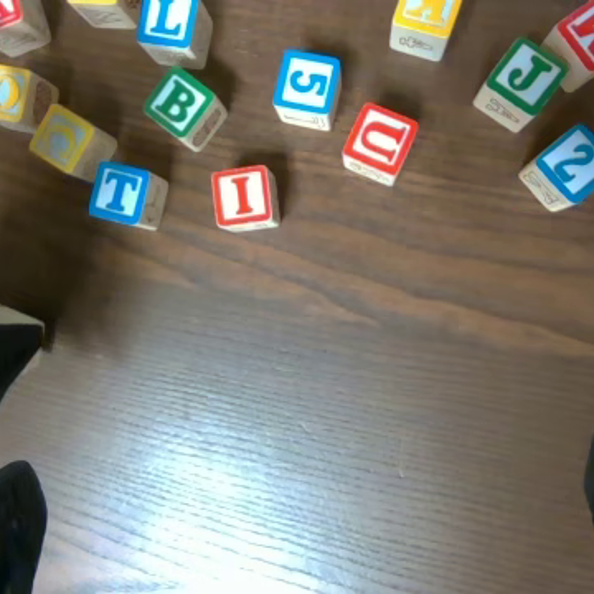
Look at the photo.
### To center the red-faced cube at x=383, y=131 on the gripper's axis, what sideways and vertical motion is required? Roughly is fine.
Right by 4cm / up by 3cm

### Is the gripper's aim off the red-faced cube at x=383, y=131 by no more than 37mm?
No

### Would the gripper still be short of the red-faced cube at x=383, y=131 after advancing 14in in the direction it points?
No

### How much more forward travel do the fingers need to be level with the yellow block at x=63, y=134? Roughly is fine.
23cm

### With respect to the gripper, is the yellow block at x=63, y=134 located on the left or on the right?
Left

